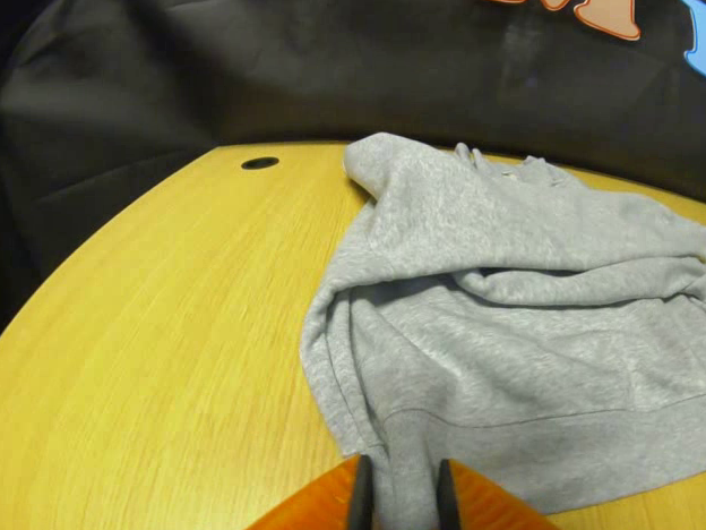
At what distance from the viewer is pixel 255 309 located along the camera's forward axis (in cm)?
22.3

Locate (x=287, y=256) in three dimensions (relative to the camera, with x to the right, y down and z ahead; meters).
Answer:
(-0.050, -0.008, 0.275)

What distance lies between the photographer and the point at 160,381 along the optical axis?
174 millimetres

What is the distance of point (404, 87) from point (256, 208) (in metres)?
0.323

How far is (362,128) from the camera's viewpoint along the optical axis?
0.548 m

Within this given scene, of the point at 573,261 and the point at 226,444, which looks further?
the point at 573,261

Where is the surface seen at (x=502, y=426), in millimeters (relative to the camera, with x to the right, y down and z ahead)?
(66, 81, 137)

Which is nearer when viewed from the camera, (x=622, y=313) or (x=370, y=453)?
(x=370, y=453)

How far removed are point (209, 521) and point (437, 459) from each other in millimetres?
106

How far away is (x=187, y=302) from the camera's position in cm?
23.1

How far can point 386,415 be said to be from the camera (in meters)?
0.142

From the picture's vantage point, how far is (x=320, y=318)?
0.626 feet

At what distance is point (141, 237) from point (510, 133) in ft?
1.770

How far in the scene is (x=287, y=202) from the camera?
1.203 feet

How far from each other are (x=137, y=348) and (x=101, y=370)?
1.22 inches

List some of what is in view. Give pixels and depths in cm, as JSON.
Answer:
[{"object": "black cloth wall", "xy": [388, 66], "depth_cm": 46.9}, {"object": "grey sweatshirt", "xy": [523, 324], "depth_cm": 19.5}, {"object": "yellow wooden table", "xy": [139, 383], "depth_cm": 17.2}]

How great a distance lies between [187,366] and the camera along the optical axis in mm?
183

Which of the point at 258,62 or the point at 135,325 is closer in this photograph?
the point at 135,325
